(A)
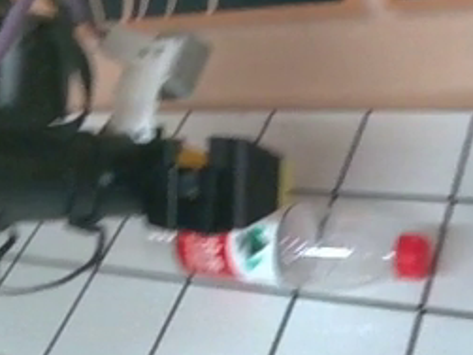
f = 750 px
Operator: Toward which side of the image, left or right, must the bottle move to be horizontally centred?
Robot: Left.
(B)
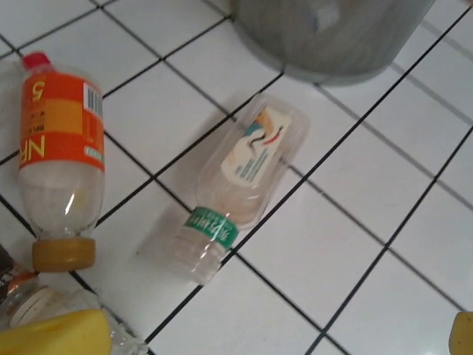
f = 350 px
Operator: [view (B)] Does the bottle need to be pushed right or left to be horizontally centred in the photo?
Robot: Right.
